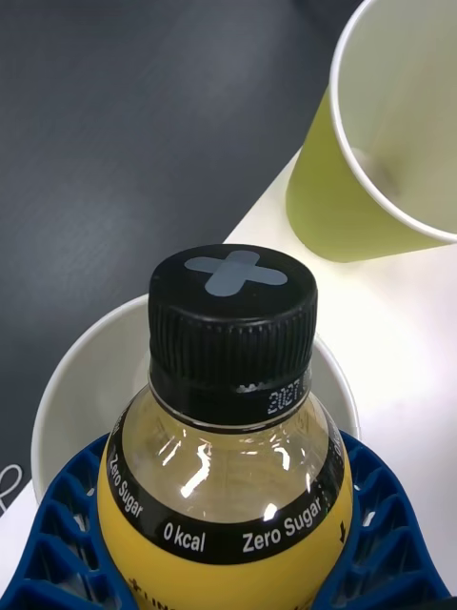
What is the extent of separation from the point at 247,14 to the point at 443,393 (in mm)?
1259

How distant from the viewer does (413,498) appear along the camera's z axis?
48.4 cm

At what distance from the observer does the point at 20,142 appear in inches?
42.87

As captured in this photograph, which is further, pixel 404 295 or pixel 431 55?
pixel 404 295

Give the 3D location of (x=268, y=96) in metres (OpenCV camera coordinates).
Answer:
(0.127, -0.653, 1.154)

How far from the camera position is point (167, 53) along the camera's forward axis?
1.138 metres

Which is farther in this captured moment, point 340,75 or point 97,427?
point 97,427

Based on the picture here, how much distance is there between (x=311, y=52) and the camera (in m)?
1.197

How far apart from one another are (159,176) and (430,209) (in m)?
0.846

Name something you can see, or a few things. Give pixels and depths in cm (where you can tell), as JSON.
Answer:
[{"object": "plastic bottle", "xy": [229, 447]}, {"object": "gray bin", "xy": [66, 429], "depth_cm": 25.6}]

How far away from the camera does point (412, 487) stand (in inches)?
19.09

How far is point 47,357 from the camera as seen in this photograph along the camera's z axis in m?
1.047

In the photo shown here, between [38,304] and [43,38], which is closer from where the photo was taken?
[38,304]

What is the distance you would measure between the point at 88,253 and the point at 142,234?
0.531 feet

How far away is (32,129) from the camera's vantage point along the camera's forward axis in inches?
43.12

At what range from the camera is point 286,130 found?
1.160 m

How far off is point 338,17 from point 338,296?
1.240 m

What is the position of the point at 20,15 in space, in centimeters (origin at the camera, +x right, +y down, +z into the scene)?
(-62.1, -87.6, 111.6)
